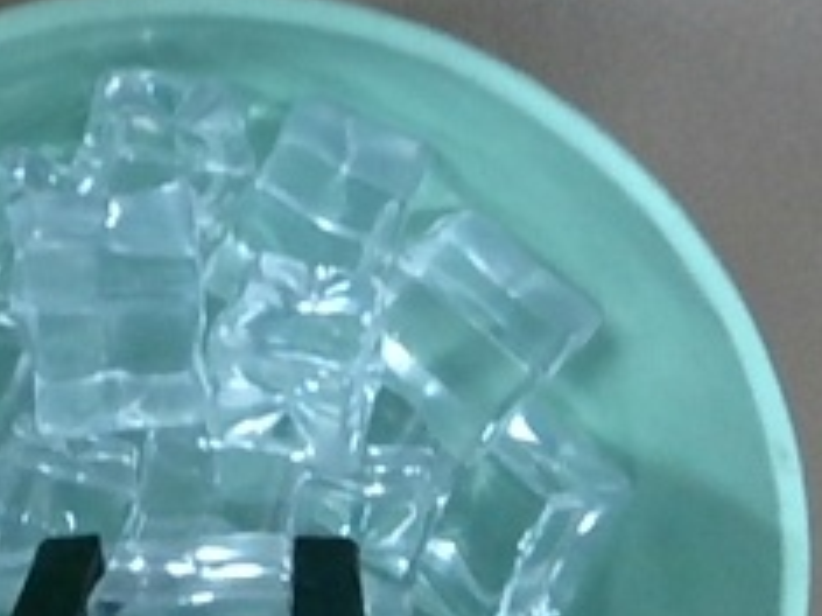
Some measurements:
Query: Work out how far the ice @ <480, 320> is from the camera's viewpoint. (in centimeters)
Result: Approximately 17 cm.
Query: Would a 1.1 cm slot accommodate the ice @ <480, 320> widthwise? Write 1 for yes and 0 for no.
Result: 0
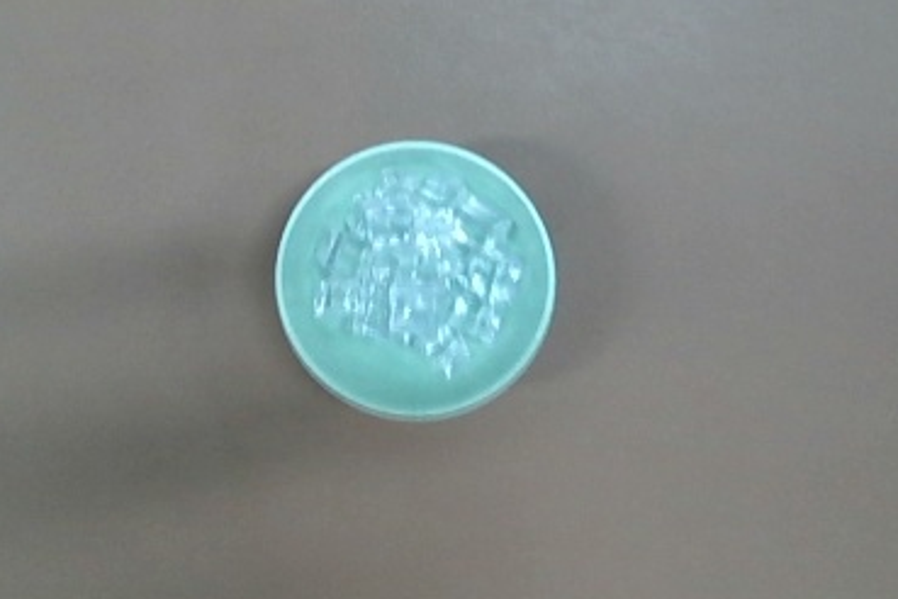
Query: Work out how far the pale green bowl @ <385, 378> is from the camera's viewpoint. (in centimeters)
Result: Approximately 48 cm.
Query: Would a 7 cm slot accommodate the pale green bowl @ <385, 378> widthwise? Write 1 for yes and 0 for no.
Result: 0
